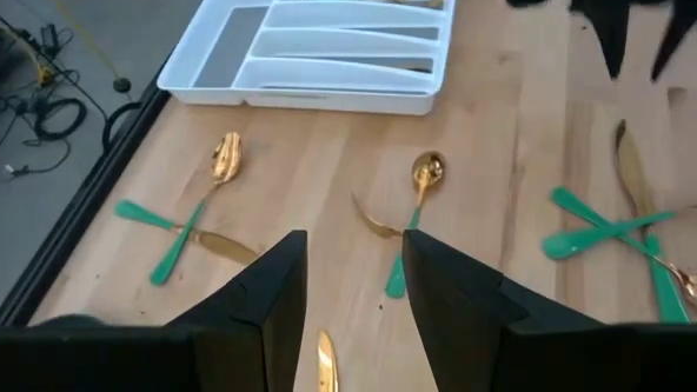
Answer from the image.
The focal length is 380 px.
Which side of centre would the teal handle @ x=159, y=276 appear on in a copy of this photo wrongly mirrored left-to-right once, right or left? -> Right.
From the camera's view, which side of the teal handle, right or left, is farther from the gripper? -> Left.
